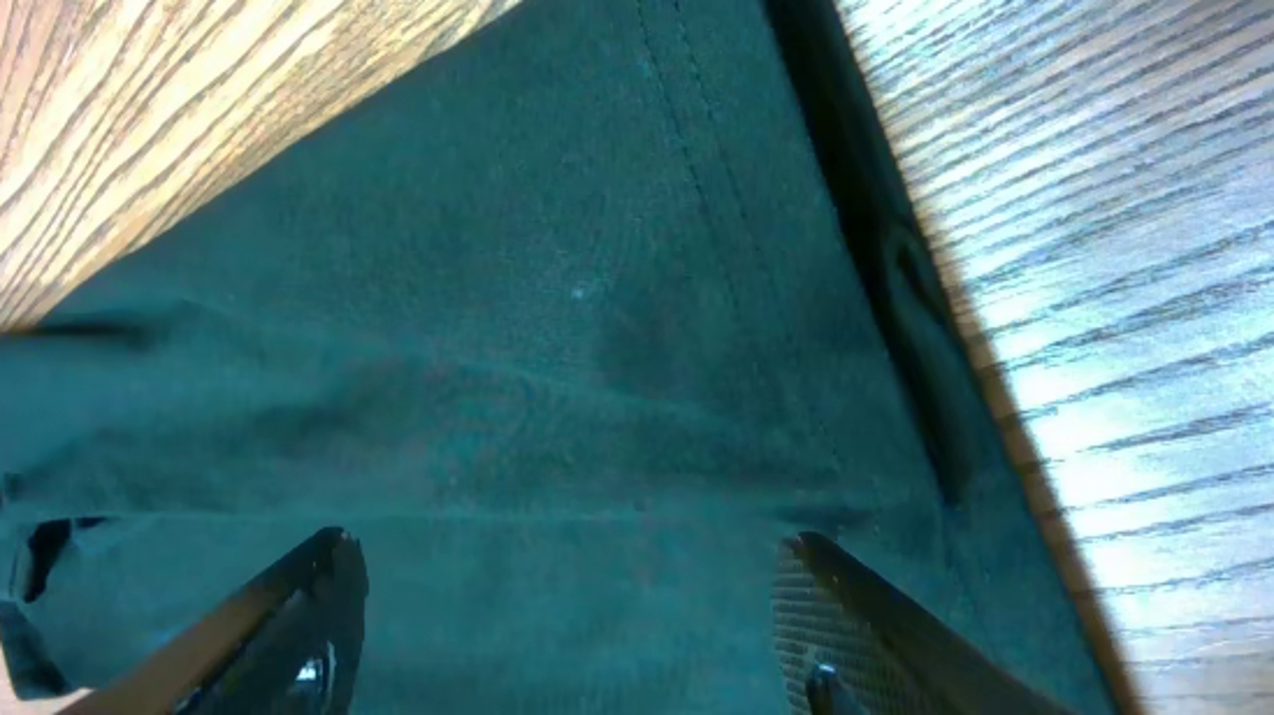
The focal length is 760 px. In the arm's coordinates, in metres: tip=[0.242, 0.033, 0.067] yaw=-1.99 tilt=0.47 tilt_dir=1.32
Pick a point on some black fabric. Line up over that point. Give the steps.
Black fabric: pixel (504, 344)
Where the gripper would land: (722, 324)
Gap right in the image ≈ -0.049 m
Gap up in the image ≈ -0.016 m
Image right, in the arm's axes = (cos(yaw), sin(yaw)) = (cos(-1.99), sin(-1.99)) = (-0.407, -0.913)
Image up, in the arm's axes = (-sin(yaw), cos(yaw)) = (0.913, -0.407)
Move = gap right * image right + gap up * image up = -0.049 * (-0.407, -0.913) + (-0.016) * (0.913, -0.407) = (0.005, 0.051) m
New position = tip + move = (0.242, 0.033) + (0.005, 0.051) = (0.247, 0.084) m
Length of the move = sqrt(0.005^2 + 0.051^2) = 0.051 m
Already lined up (within 0.02 m)? 0.051 >= 0.02, so no
